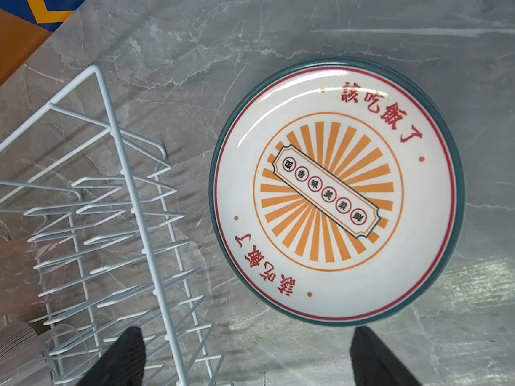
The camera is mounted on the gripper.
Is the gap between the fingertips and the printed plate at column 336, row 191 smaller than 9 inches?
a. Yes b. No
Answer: a. Yes
